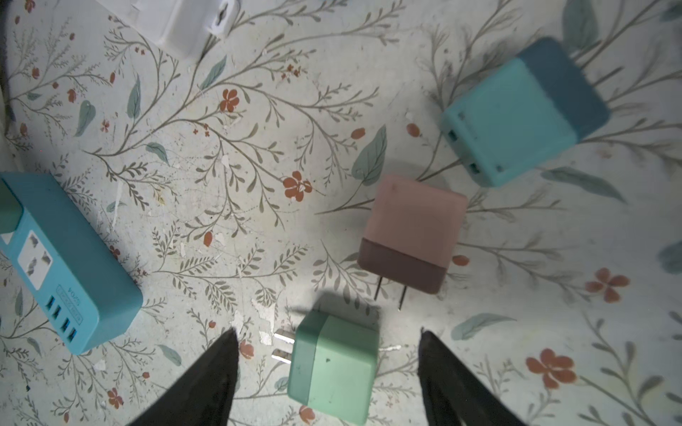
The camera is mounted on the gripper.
Which is closer to the camera if you compare the surface at (323,95) and the green charger plug @ (336,364)? Return JSON.

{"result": "green charger plug @ (336,364)"}

Hey, which is nearer the camera, the surface at (597,261) or the surface at (376,385)? Return JSON.

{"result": "surface at (597,261)"}

How far from the camera would you say the surface at (273,14) is in cm? Return JSON.

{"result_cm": 15.4}

Could you tell me how far apart the surface at (273,14) and the green charger plug @ (336,364) really are in cm? Return JSON.

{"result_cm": 20.0}

